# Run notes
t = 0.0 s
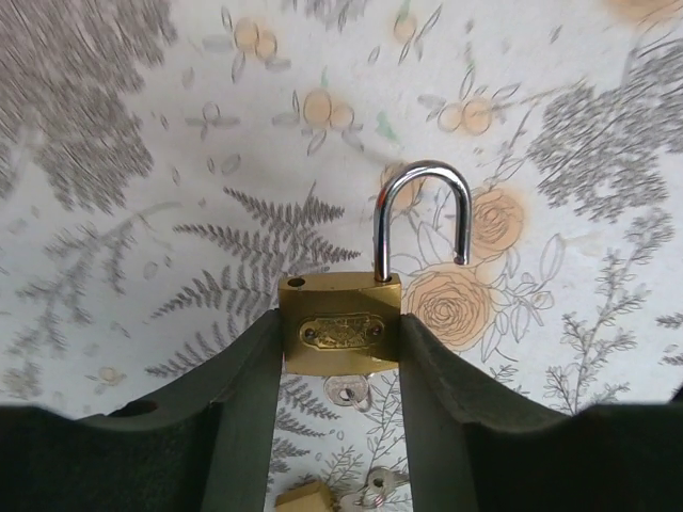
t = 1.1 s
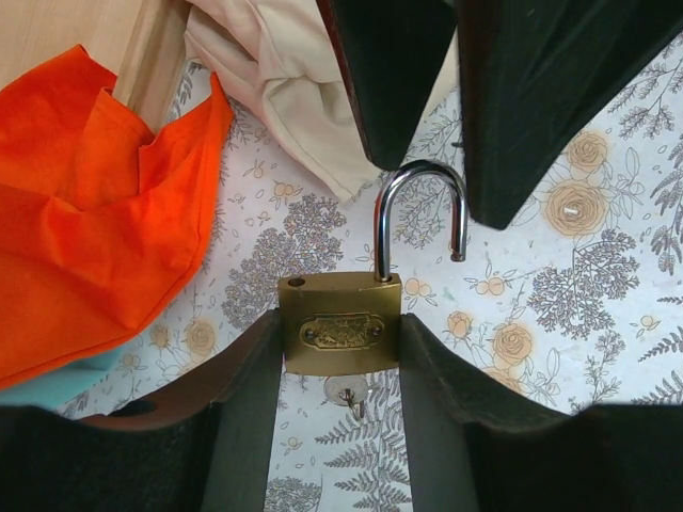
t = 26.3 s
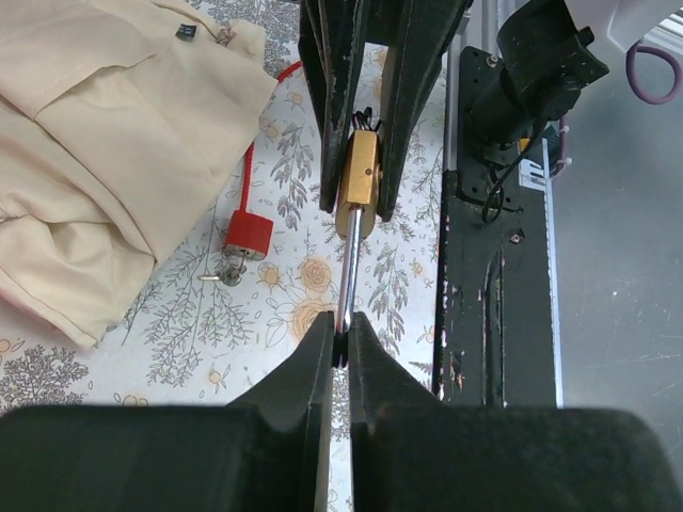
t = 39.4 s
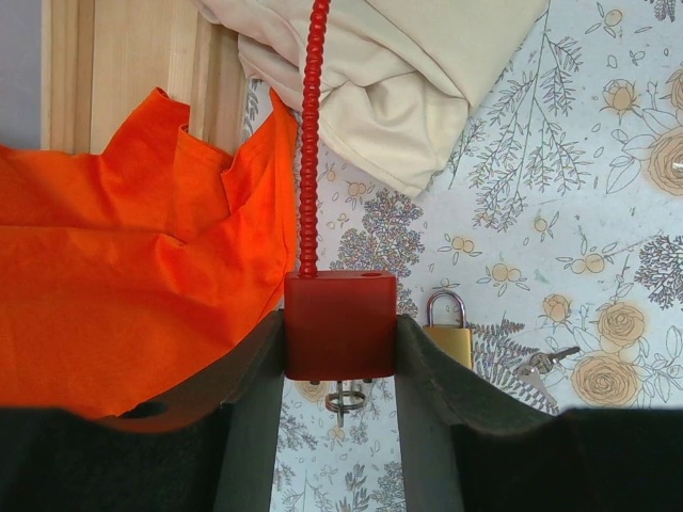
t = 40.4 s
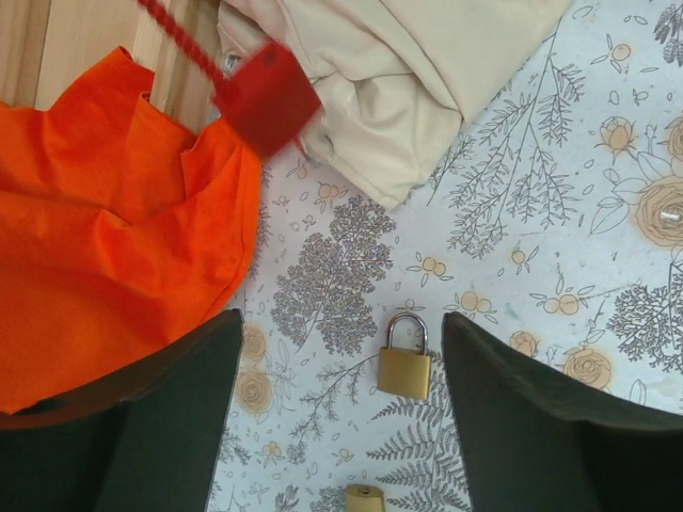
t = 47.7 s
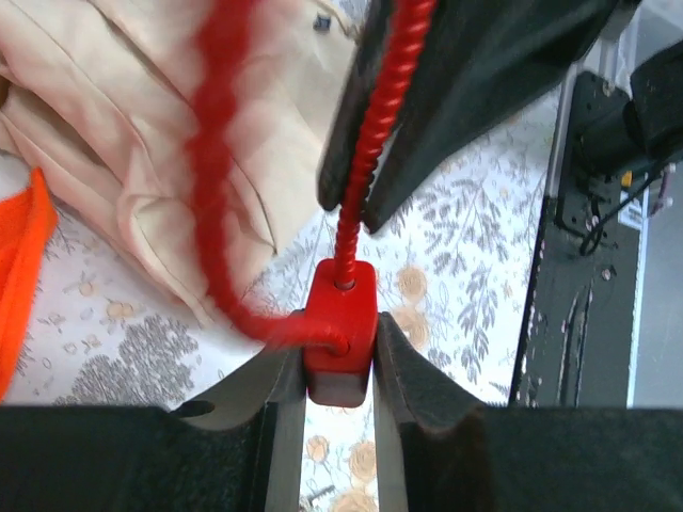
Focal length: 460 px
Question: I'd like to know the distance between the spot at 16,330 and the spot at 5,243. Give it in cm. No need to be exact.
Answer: The distance is about 6 cm.

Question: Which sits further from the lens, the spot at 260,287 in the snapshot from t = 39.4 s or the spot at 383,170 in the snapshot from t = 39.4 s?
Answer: It would be the spot at 260,287 in the snapshot from t = 39.4 s.

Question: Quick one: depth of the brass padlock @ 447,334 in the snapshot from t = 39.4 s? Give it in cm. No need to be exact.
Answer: Close to 34 cm.

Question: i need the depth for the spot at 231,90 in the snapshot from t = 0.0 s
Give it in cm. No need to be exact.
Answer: Looks like 18 cm.

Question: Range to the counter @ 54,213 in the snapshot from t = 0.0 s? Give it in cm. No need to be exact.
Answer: It's 20 cm away.

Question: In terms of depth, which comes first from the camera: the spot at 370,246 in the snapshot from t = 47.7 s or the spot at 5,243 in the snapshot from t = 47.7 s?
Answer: Closer: the spot at 5,243 in the snapshot from t = 47.7 s

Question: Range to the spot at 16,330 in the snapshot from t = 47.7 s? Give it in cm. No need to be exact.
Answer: 28 cm or so.

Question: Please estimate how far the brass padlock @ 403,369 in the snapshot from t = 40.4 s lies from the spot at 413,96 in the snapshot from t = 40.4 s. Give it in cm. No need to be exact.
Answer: About 18 cm.

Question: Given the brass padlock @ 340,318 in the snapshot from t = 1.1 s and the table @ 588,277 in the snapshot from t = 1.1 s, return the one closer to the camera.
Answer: The brass padlock is nearer.

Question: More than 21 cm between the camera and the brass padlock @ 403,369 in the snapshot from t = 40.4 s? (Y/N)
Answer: Y

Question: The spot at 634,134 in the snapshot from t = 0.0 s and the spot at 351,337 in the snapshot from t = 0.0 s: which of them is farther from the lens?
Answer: My answer is the spot at 634,134 in the snapshot from t = 0.0 s.

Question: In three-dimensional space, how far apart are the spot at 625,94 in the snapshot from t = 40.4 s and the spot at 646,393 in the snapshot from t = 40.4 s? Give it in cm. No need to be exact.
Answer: Just about 18 cm.

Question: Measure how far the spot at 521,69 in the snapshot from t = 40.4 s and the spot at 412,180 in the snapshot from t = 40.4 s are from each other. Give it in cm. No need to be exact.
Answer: That's roughly 10 cm.

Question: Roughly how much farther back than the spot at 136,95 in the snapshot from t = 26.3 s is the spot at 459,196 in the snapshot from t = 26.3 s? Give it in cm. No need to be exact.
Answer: That's about 12 cm.

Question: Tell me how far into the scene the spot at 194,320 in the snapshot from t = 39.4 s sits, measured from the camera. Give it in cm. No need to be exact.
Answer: 36 cm, roughly.

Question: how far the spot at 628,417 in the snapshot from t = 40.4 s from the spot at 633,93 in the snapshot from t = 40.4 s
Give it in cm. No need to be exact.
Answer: They're about 26 cm apart.

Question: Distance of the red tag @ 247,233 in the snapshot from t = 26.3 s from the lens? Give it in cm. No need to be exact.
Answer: The depth is 36 cm.

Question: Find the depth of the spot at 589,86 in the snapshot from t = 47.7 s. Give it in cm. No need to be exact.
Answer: Somewhere near 51 cm.

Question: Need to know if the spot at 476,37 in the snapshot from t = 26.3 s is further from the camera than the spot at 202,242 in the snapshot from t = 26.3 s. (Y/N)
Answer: Y

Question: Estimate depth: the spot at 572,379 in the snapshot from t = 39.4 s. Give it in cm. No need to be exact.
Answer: Somewhere near 31 cm.

